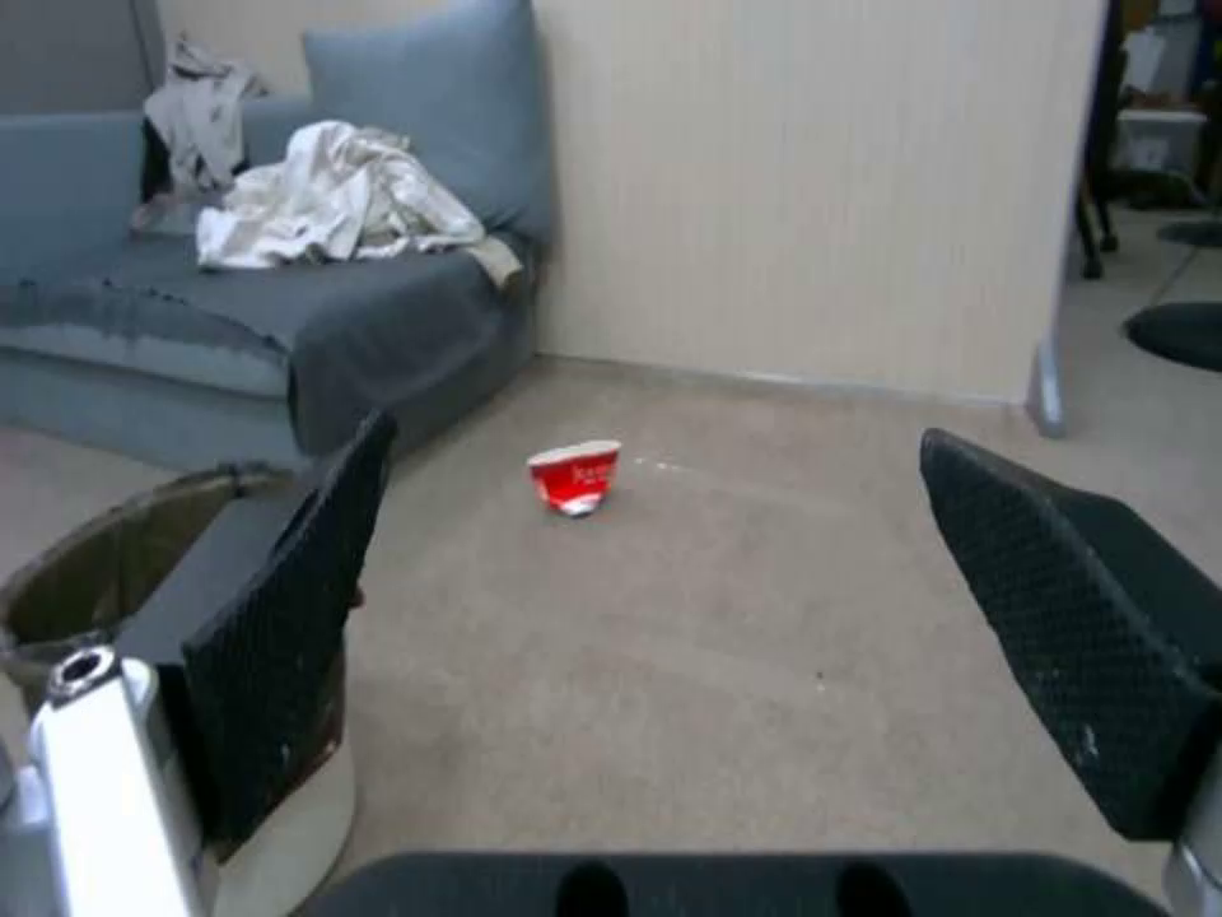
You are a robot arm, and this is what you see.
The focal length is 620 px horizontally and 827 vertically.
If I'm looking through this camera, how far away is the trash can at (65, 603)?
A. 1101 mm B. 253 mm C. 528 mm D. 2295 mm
C. 528 mm
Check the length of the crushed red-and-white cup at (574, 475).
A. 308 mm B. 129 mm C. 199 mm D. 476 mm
B. 129 mm
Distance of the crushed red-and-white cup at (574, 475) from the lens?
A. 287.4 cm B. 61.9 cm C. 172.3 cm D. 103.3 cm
D. 103.3 cm
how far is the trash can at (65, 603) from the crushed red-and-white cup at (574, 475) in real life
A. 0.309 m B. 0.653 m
B. 0.653 m
